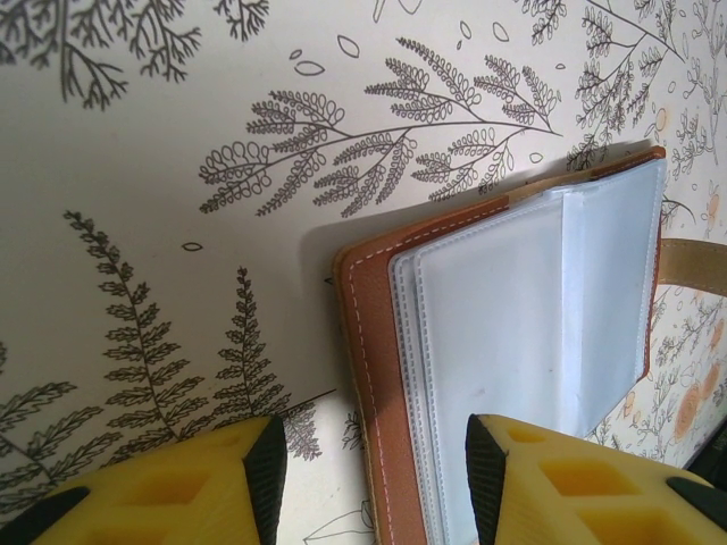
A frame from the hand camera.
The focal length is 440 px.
<question>Can you tell how far the open card holder @ x=511, y=329 is from the camera?
A: 4.9 in
B: 1.1 in
C: 2.3 in
D: 0.5 in</question>
<answer>A</answer>
<question>I want to know how far the spot at pixel x=197, y=475 is from the camera.
A: 2.8 in
B: 4.0 in</question>
<answer>A</answer>
<question>How far into the scene is the spot at pixel x=533, y=144, counting from the camera?
A: 9.7 in
B: 5.1 in
C: 1.4 in
D: 2.7 in</question>
<answer>B</answer>
